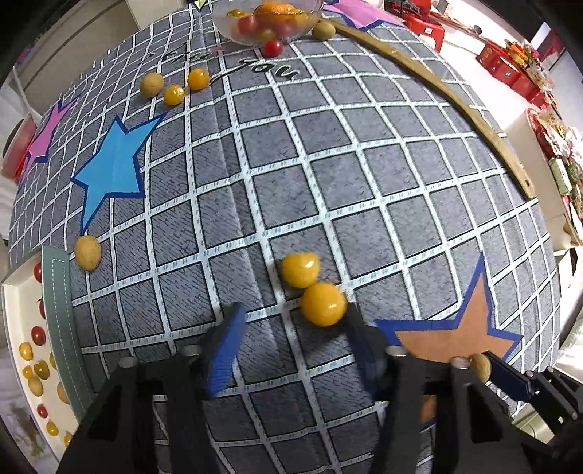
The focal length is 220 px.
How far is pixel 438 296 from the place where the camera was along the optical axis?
12.5 centimetres

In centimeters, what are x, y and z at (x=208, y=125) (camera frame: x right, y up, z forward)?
(-6.6, 9.5, 14.7)

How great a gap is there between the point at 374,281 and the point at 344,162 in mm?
80

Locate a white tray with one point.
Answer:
[14,327]

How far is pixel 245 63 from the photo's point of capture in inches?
6.34

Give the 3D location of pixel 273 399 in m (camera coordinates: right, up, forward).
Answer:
(-0.012, -0.091, 0.113)

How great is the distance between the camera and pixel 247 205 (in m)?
0.134

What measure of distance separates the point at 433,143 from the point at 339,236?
12.0cm

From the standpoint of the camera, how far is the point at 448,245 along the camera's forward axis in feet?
0.429

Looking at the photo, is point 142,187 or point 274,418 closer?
point 274,418

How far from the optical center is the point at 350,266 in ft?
0.421

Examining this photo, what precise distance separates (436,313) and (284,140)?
156 mm

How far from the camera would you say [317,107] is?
0.149 metres

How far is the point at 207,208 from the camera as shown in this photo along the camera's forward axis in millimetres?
135

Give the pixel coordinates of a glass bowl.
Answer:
[233,29]

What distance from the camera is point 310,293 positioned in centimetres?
11.2

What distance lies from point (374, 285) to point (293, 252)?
2.02 inches

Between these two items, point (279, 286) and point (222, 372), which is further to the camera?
point (279, 286)

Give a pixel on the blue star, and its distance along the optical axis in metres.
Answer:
(117, 163), 0.144 metres

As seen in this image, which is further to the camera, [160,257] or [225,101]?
[225,101]

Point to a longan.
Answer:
[87, 252]

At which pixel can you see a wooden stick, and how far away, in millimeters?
[452,97], 150 millimeters
